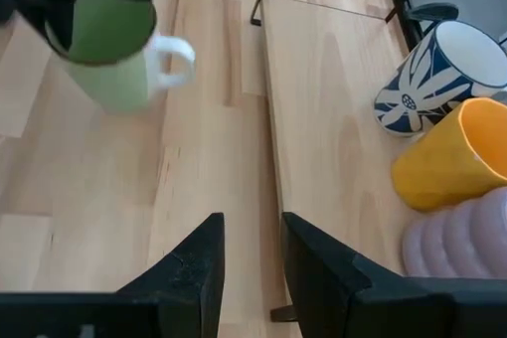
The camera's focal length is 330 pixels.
### Is it wrong to say the handle at (164, 46) isn't to the left of the white patterned mug at (456, 69)?
yes

### In the horizontal range covered by the handle at (164, 46) and the white patterned mug at (456, 69), is the white patterned mug at (456, 69) at the left or right end?
right

